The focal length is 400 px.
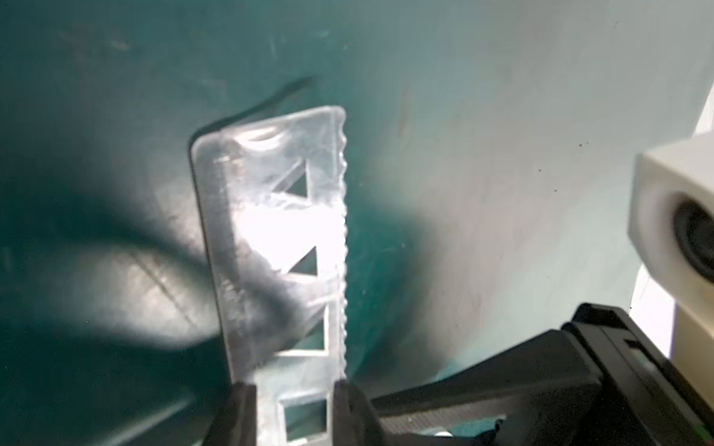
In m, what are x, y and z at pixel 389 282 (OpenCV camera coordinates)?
(0.009, 0.016, 0.129)

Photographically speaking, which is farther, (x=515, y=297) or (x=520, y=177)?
(x=515, y=297)

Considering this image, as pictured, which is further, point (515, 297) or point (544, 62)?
point (515, 297)

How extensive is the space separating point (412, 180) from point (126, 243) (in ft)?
0.256

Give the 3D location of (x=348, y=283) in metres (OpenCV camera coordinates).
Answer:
(-0.003, 0.015, 0.113)

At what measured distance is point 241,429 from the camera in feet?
0.263

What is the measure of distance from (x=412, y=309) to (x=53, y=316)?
0.112 metres

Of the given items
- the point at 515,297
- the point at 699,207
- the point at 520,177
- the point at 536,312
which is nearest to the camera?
the point at 699,207

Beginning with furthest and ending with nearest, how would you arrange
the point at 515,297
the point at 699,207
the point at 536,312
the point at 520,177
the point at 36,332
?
1. the point at 536,312
2. the point at 515,297
3. the point at 520,177
4. the point at 699,207
5. the point at 36,332

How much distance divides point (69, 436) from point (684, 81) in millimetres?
434

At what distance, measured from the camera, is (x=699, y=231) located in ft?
0.295

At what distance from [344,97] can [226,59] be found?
0.030 metres

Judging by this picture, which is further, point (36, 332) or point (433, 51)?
point (433, 51)

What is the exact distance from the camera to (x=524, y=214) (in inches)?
7.63

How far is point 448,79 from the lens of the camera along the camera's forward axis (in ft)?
0.370

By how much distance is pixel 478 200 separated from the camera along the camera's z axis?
15.4 centimetres

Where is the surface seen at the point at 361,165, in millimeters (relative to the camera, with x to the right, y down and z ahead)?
(1, -13, 99)

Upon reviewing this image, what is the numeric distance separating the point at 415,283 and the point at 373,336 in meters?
0.022

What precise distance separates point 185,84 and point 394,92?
0.054 metres

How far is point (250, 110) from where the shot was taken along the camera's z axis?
0.070m

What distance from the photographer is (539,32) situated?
0.141 metres

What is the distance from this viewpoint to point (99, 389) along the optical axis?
0.069m

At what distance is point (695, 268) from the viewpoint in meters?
0.094
